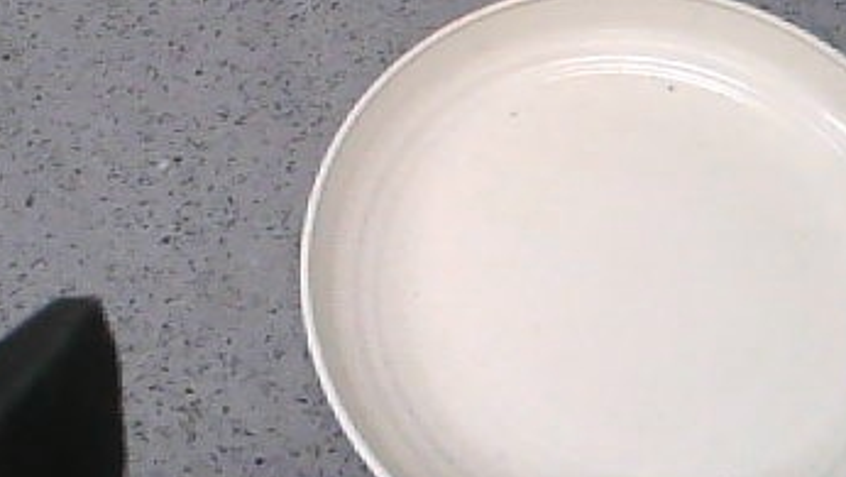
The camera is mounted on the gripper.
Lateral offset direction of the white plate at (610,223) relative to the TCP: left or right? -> Right.
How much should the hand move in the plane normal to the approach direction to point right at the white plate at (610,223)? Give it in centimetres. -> 4.1 centimetres to the right, then 11.4 centimetres down.
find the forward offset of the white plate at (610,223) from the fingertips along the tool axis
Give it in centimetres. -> 23.3 centimetres.
